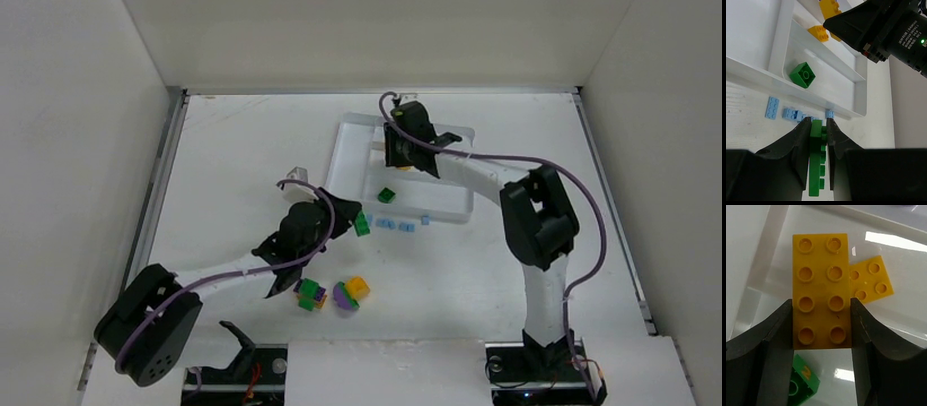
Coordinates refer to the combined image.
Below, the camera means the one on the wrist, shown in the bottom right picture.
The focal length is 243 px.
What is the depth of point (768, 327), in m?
0.097
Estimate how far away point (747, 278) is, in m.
0.182
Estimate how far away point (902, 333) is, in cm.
20.3
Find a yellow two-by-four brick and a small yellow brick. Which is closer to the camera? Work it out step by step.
Yellow two-by-four brick: at (820, 276), depth ≈ 13.2 cm
Small yellow brick: at (870, 278), depth ≈ 18.4 cm
Depths: 13.2 < 18.4
Answer: yellow two-by-four brick
